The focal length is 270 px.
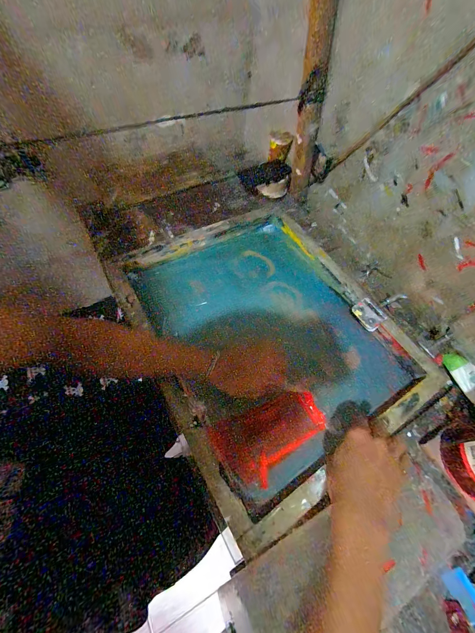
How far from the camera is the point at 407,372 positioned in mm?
514

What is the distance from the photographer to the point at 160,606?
0.78 m

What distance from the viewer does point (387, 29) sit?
19.00 inches

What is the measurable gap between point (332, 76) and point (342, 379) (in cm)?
64.9

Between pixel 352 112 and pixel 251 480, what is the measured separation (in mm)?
765

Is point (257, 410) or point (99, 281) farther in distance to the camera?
point (99, 281)

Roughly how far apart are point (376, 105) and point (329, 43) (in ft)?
0.52

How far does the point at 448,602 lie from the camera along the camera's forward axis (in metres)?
0.36

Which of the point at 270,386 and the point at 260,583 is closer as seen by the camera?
the point at 260,583

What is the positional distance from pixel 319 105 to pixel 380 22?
0.16 meters

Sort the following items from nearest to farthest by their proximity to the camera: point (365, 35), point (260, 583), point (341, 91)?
point (260, 583), point (365, 35), point (341, 91)

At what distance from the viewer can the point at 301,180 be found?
746 mm

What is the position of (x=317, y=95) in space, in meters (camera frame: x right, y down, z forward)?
(0.185, -0.511, 0.616)

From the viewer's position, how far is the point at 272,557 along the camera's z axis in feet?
1.07

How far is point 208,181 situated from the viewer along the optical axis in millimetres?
789

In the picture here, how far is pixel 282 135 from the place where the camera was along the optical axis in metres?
0.77

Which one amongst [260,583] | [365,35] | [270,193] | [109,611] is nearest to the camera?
[260,583]

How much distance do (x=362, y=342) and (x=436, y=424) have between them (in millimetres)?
186

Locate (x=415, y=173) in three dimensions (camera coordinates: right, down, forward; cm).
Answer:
(35.0, -28.1, 52.5)

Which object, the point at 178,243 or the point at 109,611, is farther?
the point at 178,243

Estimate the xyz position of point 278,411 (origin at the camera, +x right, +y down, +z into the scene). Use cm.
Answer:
(7.4, 16.9, 47.6)

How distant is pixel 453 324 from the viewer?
545 mm

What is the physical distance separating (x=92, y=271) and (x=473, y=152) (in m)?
0.70
